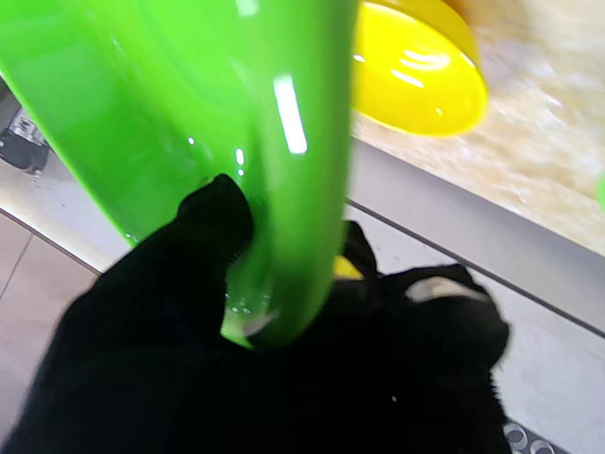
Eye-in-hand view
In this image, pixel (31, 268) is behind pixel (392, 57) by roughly 0.364 metres.
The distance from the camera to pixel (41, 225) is 0.643 metres.
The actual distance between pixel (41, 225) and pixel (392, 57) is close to 0.685 metres.
